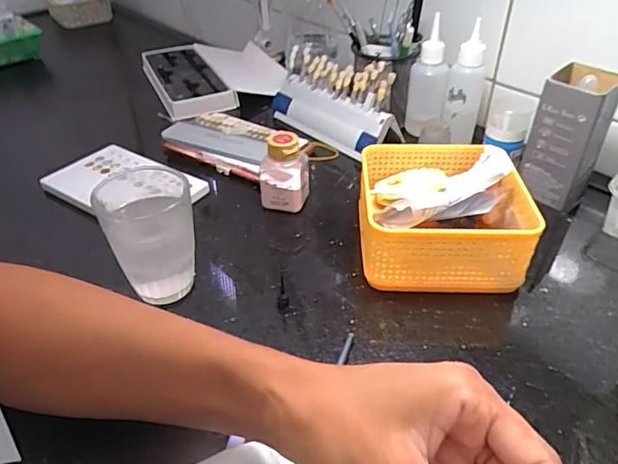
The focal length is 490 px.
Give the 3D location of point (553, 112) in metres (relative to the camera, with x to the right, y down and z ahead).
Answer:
(0.222, -0.108, 0.446)

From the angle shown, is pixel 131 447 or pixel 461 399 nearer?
pixel 461 399

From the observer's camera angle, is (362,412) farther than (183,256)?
No

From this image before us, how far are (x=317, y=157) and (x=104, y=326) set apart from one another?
372mm

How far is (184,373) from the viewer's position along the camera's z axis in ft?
0.809

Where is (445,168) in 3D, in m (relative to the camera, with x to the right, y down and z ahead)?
(0.130, -0.061, 0.468)

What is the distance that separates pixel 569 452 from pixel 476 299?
0.129 m

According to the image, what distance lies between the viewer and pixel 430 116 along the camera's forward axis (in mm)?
620

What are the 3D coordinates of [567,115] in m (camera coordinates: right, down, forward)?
(0.231, -0.104, 0.439)

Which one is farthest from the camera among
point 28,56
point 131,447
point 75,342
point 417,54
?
point 28,56

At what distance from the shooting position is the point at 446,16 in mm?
823

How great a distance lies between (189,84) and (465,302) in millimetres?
493

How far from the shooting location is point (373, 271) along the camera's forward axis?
391mm

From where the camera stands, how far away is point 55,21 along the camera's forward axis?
1215 millimetres

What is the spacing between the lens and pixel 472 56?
1.802ft

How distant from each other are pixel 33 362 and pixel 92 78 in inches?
44.29

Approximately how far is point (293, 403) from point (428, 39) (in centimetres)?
50.8

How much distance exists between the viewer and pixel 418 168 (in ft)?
1.542

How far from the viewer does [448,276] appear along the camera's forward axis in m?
0.388

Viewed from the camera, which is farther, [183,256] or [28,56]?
[28,56]

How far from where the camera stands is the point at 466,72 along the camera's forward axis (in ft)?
1.814

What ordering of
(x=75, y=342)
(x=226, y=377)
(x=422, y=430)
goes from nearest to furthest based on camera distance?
(x=422, y=430) < (x=226, y=377) < (x=75, y=342)

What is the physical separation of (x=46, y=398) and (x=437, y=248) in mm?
275
